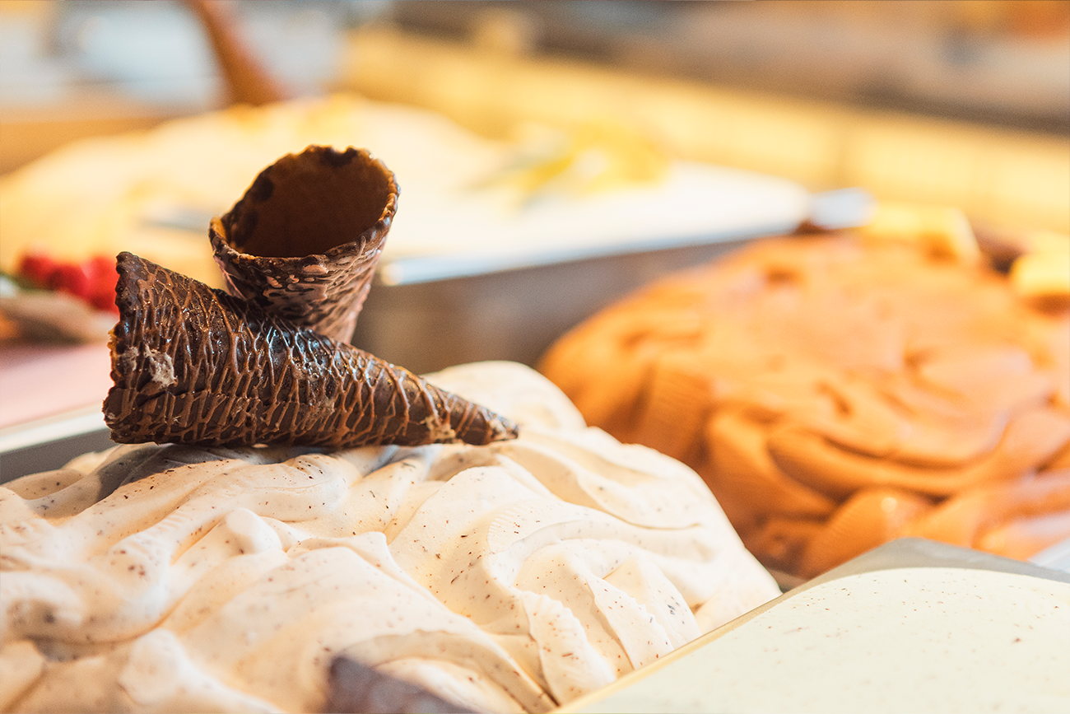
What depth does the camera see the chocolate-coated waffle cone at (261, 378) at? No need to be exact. The chocolate-coated waffle cone at (261, 378) lies at roughly 41 cm from the camera.
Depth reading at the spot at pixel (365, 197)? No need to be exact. In this image, the depth of the spot at pixel (365, 197) is roughly 44 cm.
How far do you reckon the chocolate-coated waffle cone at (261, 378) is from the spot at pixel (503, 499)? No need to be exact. The distance from the chocolate-coated waffle cone at (261, 378) to the spot at pixel (503, 499) is 8 cm.
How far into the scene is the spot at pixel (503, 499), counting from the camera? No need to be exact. From where the picture was taken, the spot at pixel (503, 499) is about 43 cm away.
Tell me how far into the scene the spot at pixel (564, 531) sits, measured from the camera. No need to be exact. The depth of the spot at pixel (564, 531) is 43 cm.
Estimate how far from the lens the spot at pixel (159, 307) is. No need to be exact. The spot at pixel (159, 307) appears at a camera distance of 39 cm.
